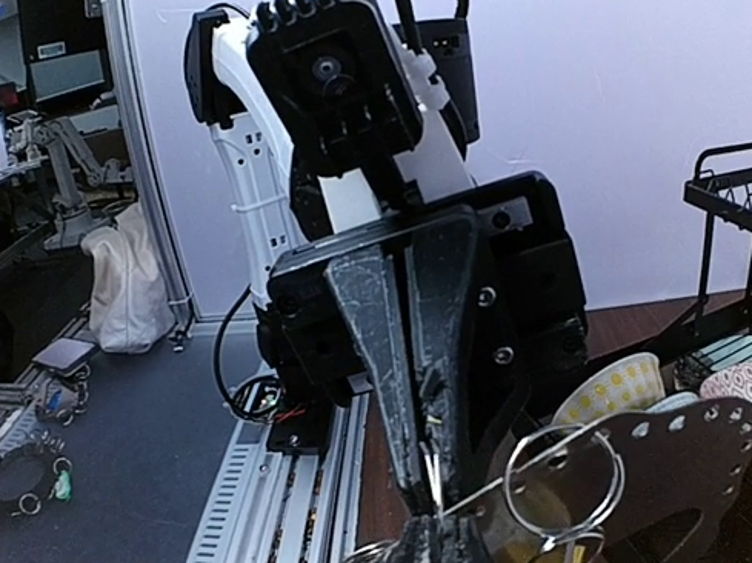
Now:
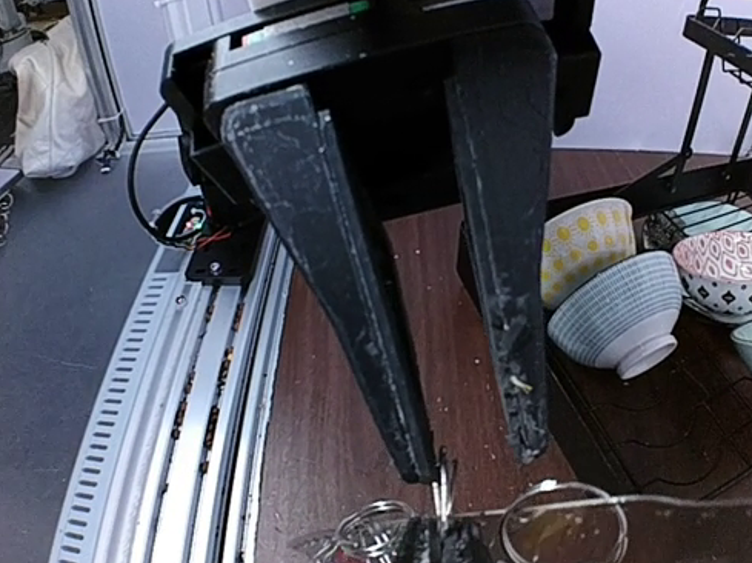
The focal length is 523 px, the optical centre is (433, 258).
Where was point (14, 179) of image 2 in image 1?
[91, 351]
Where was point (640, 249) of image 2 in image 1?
[670, 392]
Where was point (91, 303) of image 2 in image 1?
[177, 469]
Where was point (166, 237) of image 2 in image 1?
[244, 412]
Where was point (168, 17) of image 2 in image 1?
[247, 224]
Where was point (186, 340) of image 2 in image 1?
[272, 503]
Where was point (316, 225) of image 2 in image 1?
moved
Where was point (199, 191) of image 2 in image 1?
[272, 370]
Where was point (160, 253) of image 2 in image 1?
[240, 426]
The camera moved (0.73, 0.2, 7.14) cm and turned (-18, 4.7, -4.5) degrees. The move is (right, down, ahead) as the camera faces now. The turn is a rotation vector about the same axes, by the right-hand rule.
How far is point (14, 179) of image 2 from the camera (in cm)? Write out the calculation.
In image 1: (91, 351)
Lens distortion: too large to triangulate
Depth ~ 57.9 cm
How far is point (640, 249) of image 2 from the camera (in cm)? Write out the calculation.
In image 1: (670, 392)
Lens distortion: too large to triangulate
Depth ~ 49.6 cm
